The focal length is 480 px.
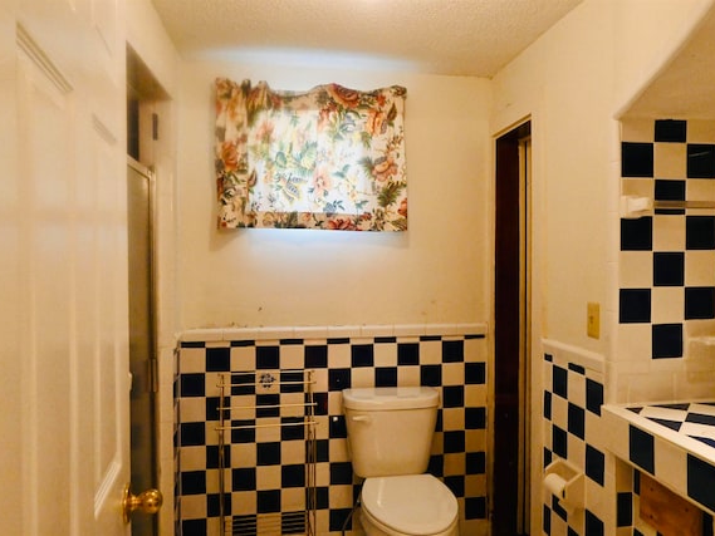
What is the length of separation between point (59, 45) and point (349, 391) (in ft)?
5.84

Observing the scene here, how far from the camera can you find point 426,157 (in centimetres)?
228

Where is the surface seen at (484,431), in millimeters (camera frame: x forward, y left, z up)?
(2301, -617, -793)

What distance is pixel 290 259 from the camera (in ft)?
7.17

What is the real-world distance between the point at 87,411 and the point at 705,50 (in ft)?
5.09

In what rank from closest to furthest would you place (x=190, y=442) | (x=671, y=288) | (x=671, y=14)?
(x=671, y=14), (x=671, y=288), (x=190, y=442)

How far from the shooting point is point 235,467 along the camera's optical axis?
2.13 m

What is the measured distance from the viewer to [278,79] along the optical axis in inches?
85.4

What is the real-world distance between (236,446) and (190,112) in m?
1.50

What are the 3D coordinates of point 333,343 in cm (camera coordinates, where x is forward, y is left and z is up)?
(218, 11, -35)

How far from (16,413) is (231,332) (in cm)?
167

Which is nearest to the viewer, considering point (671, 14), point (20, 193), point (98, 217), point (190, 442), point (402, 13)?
point (20, 193)

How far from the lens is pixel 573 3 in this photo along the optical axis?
162 cm

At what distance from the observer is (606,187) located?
4.81 feet

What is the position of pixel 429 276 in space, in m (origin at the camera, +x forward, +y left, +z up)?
(2.29, -0.35, -0.04)

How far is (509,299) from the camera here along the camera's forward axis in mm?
2253

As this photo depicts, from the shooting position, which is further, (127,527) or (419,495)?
(419,495)

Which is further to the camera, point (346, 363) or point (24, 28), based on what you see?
point (346, 363)

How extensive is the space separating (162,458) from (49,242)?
63.9 inches

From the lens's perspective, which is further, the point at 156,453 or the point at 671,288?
the point at 156,453

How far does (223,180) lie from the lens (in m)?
2.09

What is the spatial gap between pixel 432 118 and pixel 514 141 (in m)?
0.40

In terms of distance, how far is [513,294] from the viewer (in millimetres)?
2257
